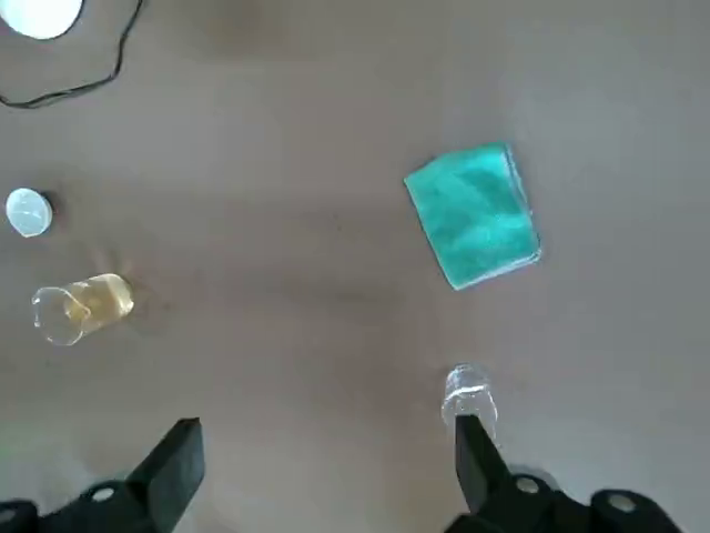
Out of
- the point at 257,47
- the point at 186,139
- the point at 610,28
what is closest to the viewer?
the point at 610,28

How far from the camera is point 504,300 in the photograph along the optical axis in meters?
0.506

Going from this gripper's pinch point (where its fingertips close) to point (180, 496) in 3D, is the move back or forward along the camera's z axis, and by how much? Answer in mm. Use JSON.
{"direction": "back", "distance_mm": 32}

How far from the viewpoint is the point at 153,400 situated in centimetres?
65.5

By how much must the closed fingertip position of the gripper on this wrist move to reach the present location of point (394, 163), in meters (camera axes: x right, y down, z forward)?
(0.052, -0.176, 0.344)

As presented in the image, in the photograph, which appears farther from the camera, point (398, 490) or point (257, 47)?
point (398, 490)

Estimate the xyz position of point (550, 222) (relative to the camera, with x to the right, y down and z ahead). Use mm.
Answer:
(216, -51, 477)

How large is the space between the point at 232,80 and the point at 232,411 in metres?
0.452

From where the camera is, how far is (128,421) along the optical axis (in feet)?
2.216

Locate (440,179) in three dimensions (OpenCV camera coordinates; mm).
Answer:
(93, -98, 473)

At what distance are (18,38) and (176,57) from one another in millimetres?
234

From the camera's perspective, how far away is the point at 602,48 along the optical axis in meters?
0.430

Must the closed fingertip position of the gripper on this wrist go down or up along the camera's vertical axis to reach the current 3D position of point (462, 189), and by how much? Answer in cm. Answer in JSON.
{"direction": "up", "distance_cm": 14.1}

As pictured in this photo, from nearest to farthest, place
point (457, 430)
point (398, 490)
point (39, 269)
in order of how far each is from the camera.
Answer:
point (457, 430), point (398, 490), point (39, 269)

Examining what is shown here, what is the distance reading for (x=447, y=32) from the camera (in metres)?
0.457

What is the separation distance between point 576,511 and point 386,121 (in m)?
0.454

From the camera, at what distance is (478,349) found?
526 millimetres

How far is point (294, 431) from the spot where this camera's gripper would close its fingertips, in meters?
0.495

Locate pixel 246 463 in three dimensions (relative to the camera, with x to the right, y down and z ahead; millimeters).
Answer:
(-165, 293, 642)

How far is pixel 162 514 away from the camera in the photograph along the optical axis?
0.369 feet

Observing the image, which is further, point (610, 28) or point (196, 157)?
point (196, 157)

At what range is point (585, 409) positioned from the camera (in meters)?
0.514

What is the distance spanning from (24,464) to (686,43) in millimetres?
1112

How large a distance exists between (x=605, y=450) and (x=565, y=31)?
479mm

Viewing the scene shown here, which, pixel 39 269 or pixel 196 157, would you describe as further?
pixel 39 269

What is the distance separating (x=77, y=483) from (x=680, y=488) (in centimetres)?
89.9

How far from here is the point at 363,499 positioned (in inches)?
24.01
